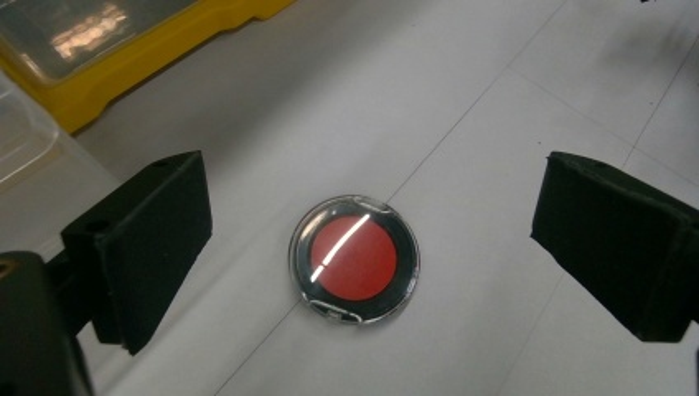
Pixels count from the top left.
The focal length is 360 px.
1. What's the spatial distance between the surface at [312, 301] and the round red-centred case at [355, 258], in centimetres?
3
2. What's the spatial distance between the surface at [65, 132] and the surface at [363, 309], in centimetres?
17
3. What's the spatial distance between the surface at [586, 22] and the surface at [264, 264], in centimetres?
29
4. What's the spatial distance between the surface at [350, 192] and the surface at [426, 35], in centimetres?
13
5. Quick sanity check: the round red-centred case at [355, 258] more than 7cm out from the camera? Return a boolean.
true
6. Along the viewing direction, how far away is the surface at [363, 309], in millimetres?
159
